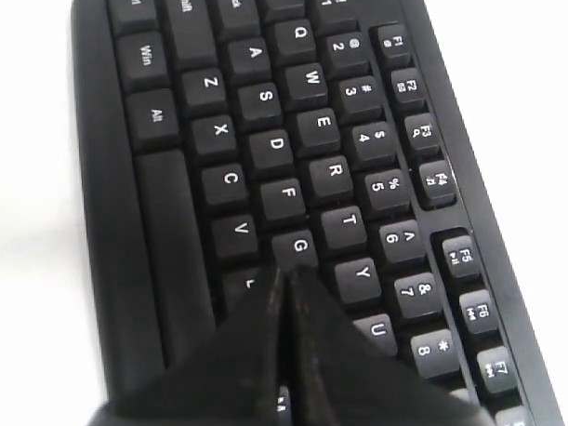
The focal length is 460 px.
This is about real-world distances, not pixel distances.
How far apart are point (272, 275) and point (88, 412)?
3.96 inches

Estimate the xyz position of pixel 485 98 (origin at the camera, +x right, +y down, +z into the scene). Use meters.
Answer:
(0.090, -0.051, 0.205)

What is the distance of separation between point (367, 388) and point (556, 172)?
18.0 cm

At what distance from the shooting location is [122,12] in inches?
6.73

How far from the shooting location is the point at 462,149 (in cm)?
17.3

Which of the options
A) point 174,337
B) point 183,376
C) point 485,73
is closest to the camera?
point 183,376

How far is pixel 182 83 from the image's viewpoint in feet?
0.544

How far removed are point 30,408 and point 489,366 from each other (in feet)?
0.509

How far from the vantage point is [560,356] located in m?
0.185

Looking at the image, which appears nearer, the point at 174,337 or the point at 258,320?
the point at 258,320

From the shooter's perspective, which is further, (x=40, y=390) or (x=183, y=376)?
(x=40, y=390)

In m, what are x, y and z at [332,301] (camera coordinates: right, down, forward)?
(0.010, 0.018, 0.095)

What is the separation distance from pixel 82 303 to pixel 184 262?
44mm

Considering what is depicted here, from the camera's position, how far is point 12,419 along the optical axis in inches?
6.27

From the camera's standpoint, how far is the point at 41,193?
172mm

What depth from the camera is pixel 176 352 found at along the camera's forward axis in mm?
149

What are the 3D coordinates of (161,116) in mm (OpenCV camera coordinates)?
(-44, -35, 163)

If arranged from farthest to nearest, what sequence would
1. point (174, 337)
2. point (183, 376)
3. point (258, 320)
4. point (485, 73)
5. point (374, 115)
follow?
point (485, 73), point (374, 115), point (174, 337), point (258, 320), point (183, 376)

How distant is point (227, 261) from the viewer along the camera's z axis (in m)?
0.156

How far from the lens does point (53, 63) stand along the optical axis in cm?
18.2

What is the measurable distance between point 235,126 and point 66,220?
7.2 centimetres

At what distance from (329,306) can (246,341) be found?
0.022m

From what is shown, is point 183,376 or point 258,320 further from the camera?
point 258,320
